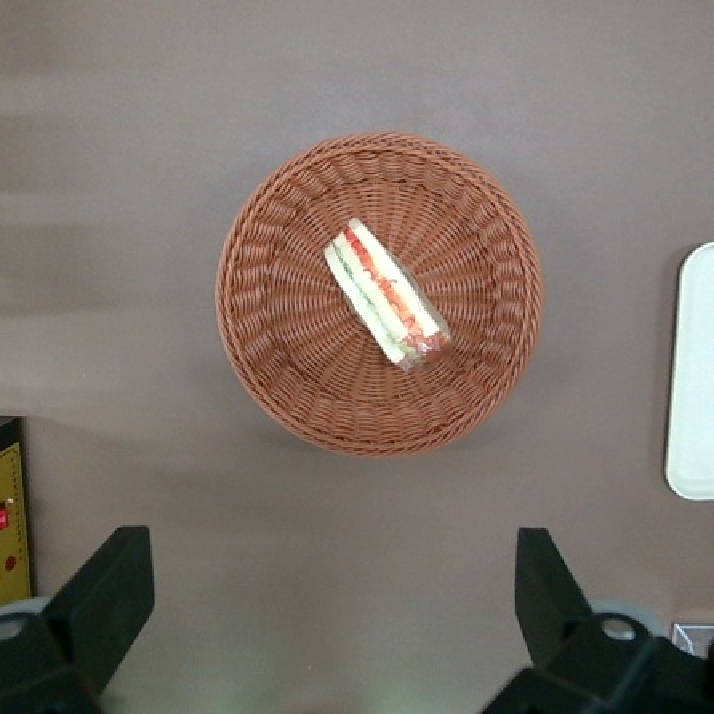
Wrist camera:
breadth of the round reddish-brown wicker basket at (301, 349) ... 29 centimetres
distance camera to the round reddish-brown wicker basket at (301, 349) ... 61 centimetres
